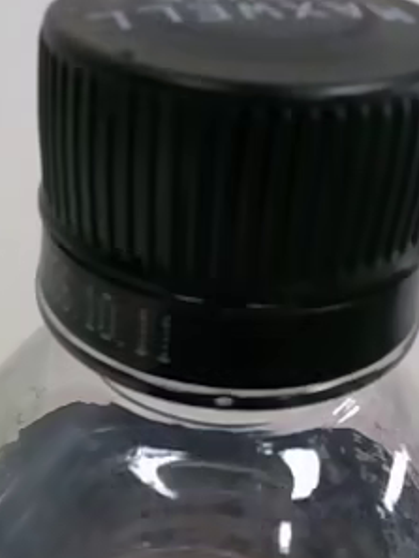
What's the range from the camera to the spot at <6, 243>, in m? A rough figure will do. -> 0.41 metres
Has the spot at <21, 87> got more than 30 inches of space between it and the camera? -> no
